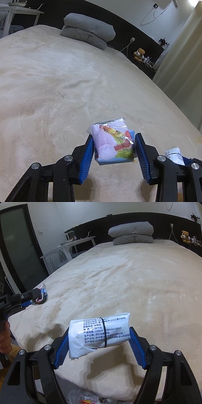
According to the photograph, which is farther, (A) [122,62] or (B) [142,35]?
(B) [142,35]

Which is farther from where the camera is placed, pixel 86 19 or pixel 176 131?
pixel 86 19

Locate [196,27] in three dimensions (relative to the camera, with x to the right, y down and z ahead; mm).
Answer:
(1597, -1358, 1181)

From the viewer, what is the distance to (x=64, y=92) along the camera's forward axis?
0.326 meters

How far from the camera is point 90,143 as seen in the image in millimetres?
104

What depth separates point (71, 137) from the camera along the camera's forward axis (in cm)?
22.6

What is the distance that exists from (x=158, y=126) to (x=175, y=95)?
4.759 ft

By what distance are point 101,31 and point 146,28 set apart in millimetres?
1107

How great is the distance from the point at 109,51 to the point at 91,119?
4.457ft

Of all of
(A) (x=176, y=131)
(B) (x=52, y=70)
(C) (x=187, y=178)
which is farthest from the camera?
(A) (x=176, y=131)

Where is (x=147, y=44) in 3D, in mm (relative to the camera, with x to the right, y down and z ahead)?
(867, -1131, 1940)

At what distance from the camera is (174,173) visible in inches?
2.04

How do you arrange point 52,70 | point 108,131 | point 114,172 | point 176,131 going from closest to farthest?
point 108,131, point 114,172, point 52,70, point 176,131

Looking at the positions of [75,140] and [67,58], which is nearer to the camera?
[75,140]

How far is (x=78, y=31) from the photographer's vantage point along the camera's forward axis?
119.2 cm

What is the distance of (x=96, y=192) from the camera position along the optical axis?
0.159 m

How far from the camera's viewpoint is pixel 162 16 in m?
1.600

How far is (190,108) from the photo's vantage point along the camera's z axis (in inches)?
44.37

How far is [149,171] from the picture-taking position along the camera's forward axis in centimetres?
6.3

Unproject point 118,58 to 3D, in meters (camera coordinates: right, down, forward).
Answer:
(0.201, -0.501, 1.291)

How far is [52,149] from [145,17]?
233.8cm

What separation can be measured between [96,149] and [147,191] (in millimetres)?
214

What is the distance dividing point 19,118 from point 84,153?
18.5cm
